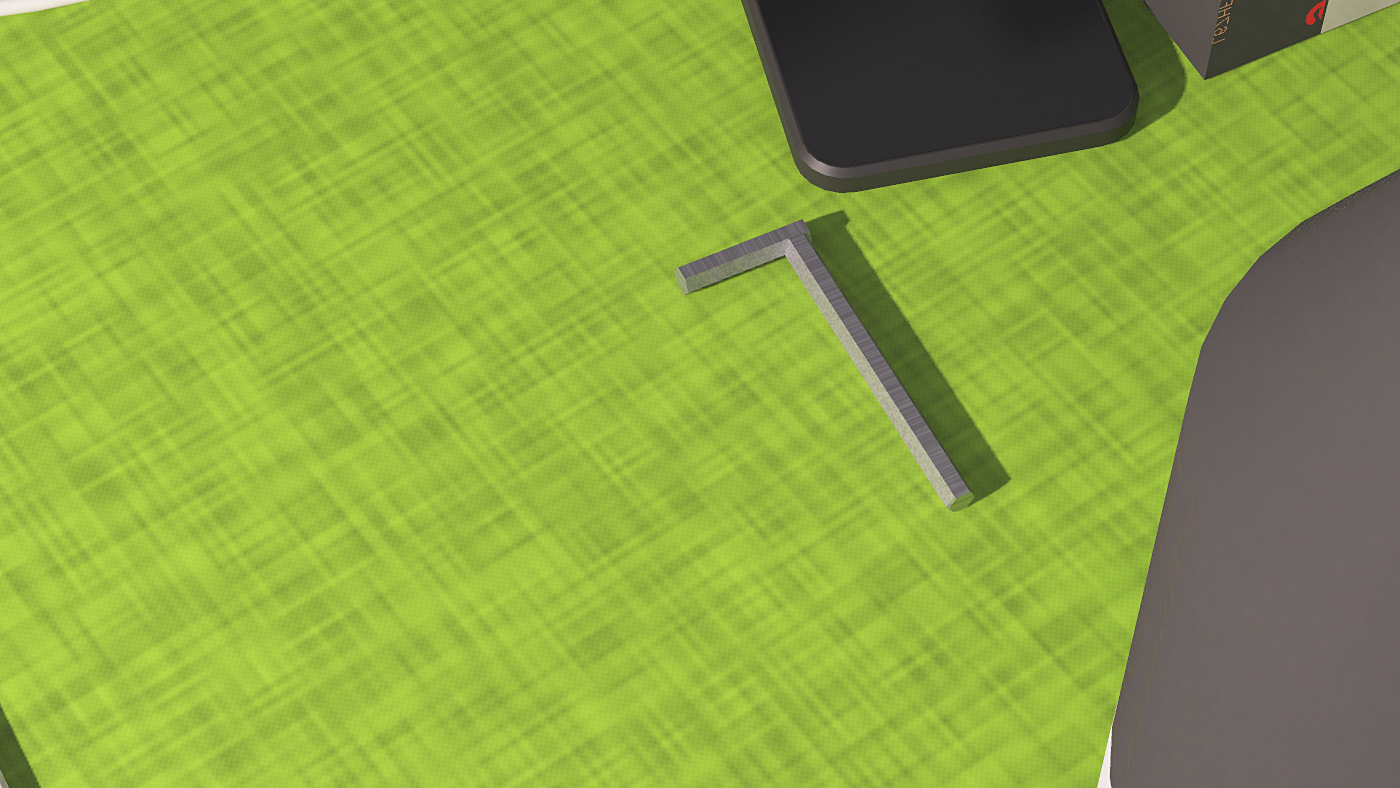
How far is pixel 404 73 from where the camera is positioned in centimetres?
69.9

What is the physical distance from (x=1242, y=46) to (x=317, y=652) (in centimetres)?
24.2

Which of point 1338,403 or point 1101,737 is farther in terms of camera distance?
point 1101,737

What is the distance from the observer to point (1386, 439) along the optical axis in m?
0.335

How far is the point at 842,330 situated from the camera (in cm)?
65.4

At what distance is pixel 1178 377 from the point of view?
654 millimetres

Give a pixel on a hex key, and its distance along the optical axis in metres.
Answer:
[849, 336], 0.653 metres

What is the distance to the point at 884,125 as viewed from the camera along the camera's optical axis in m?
0.681

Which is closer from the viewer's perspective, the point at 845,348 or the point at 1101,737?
the point at 1101,737

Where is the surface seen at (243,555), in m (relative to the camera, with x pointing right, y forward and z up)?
(-0.089, 0.628, -0.032)

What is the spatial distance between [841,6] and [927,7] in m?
0.019

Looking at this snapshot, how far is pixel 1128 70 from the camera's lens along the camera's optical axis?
691mm

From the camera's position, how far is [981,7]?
2.297 feet

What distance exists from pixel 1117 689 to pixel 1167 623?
0.773ft

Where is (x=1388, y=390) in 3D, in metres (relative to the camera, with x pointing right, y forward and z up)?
(0.072, 0.334, 0.000)

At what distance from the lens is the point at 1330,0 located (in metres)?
0.698

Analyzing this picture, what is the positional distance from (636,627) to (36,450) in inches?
5.01

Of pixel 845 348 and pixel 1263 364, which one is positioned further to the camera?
pixel 845 348
